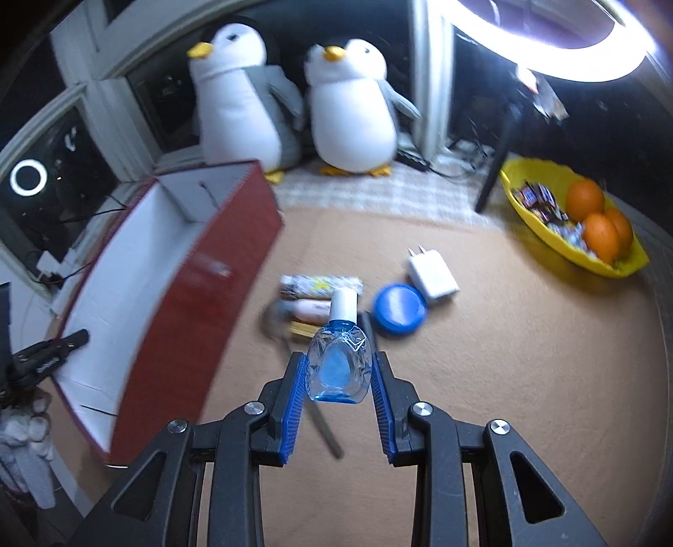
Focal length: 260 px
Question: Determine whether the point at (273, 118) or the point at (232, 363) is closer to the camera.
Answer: point at (232, 363)

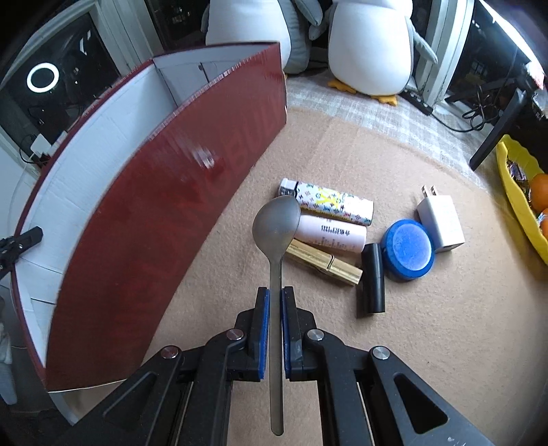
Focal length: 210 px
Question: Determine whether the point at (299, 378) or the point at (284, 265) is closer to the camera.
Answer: point at (299, 378)

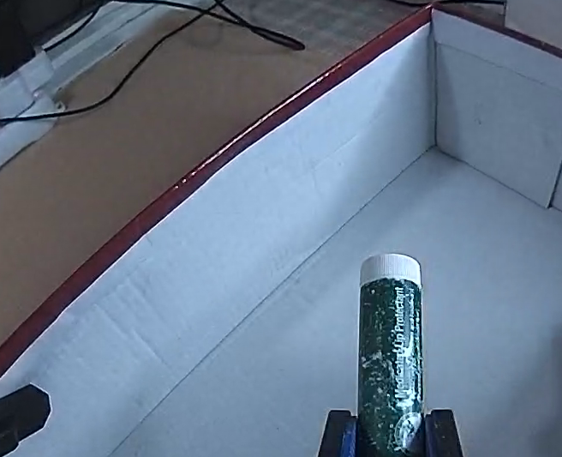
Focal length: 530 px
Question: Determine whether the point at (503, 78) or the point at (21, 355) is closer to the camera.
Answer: point at (21, 355)

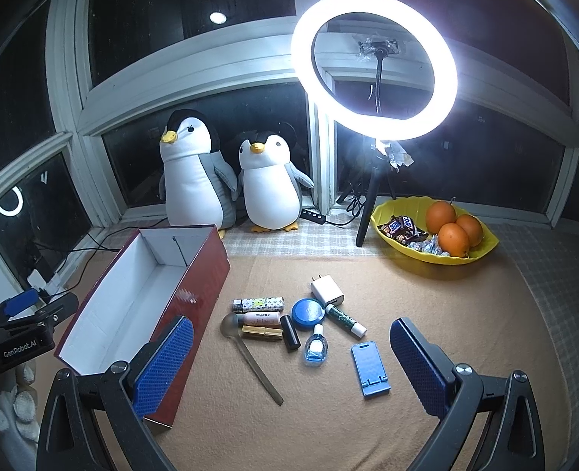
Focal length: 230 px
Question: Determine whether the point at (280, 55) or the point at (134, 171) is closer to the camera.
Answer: point at (280, 55)

